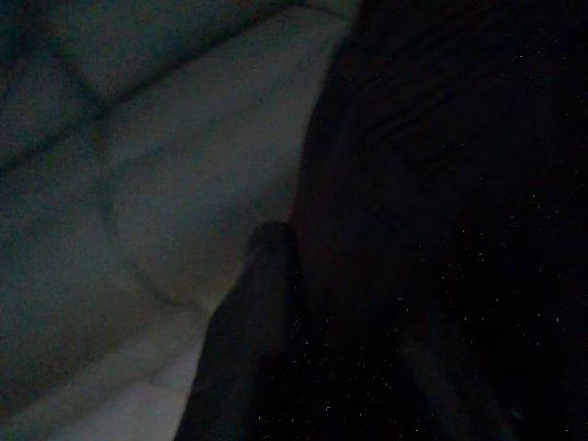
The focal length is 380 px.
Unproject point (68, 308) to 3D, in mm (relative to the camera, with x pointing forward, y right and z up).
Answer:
(497, -304, -116)

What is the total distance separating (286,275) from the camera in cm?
6.5

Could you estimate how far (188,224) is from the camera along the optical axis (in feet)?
1.69

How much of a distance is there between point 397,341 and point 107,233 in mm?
532

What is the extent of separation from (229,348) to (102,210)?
551mm

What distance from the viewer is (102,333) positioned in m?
0.53

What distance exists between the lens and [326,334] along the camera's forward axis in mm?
61

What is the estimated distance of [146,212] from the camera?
1.700 feet

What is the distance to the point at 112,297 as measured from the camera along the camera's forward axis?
1.660ft

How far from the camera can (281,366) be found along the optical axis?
55 millimetres

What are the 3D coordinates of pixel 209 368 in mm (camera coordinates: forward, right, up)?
(58, -13, -23)

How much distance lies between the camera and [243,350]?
57 millimetres

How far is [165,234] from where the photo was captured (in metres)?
0.51

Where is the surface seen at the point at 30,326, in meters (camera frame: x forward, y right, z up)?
(0.494, -0.352, -0.140)
